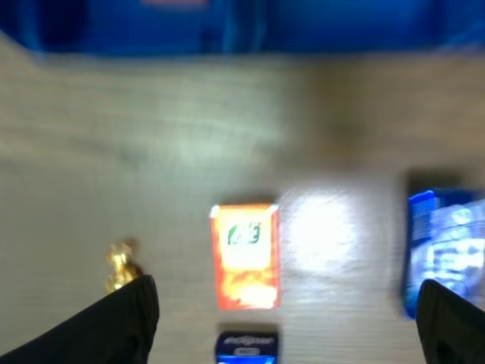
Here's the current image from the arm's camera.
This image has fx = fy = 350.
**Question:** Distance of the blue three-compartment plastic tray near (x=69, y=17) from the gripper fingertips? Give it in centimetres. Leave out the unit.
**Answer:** 18.3

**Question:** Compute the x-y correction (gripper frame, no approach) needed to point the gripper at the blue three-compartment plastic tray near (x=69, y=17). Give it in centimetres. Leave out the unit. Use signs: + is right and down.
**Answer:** [-12.0, -6.8]

